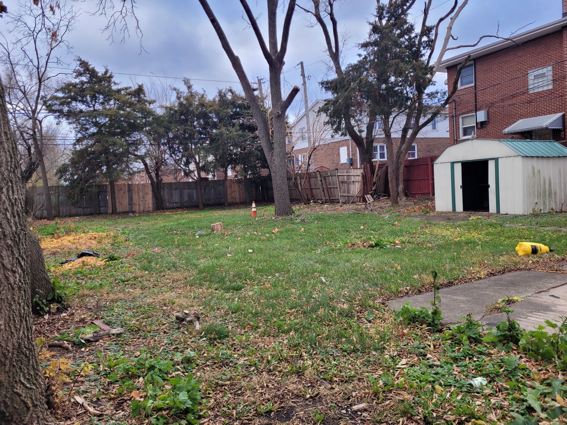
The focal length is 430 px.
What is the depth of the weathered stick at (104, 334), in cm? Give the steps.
Opposite edges: (83, 340), (123, 330)
Physical size ≈ 32.6 cm
Apparent size = sqrt((123 - 83)^2 + (340 - 330)^2) = 41 px
Depth = focal length * physical size / apparent size = 430 * 32.6 / 41 = 341.9 cm
